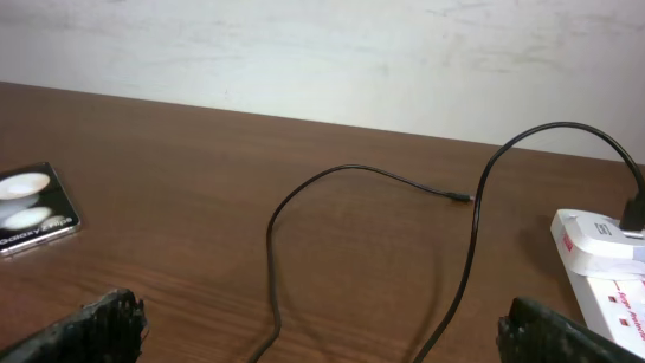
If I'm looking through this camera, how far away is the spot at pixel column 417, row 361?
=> 27.5 centimetres.
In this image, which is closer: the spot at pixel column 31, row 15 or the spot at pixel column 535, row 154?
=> The spot at pixel column 535, row 154.
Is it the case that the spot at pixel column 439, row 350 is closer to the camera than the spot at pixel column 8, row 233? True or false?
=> True.
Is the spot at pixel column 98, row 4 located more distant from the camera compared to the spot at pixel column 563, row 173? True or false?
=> True.
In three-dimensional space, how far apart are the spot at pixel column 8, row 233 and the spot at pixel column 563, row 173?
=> 65.8 centimetres.
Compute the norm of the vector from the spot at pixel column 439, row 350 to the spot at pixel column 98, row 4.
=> 73.0 centimetres.
